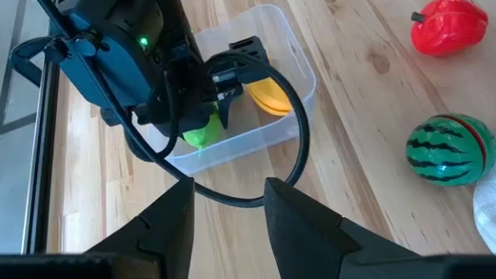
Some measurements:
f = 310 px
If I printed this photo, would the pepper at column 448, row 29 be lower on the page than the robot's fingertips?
no

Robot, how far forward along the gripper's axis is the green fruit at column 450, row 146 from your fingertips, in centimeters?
13.6 centimeters

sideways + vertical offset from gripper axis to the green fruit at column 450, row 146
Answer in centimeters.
right 18.7 centimeters, down 3.4 centimeters

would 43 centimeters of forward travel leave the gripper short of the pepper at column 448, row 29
no

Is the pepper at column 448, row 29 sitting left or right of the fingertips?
right

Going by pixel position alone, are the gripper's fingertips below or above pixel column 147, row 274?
above

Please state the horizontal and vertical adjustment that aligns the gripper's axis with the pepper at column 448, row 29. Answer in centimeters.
right 22.6 centimeters, up 5.6 centimeters

